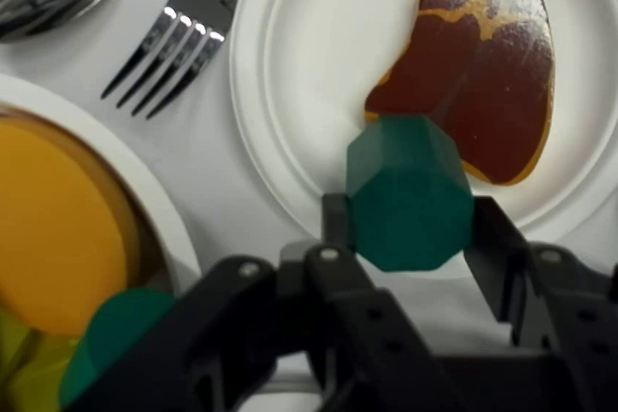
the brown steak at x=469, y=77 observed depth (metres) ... 0.190
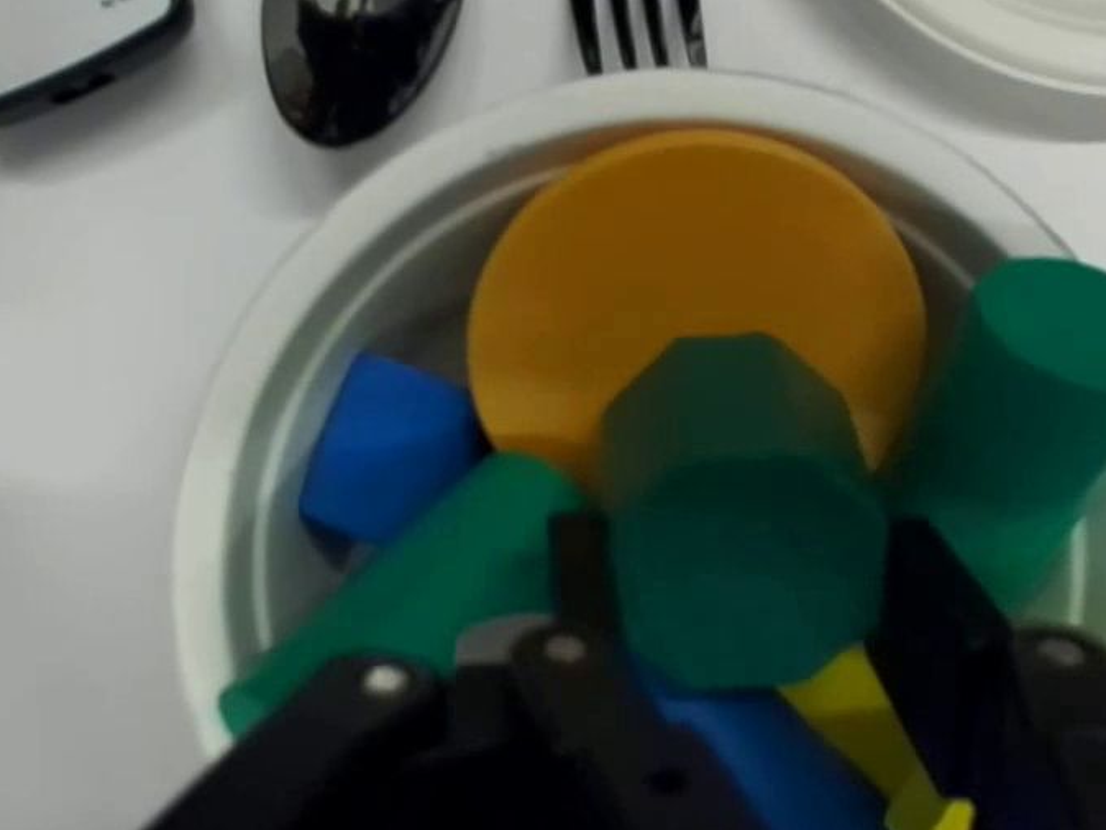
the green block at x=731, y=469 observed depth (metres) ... 0.153
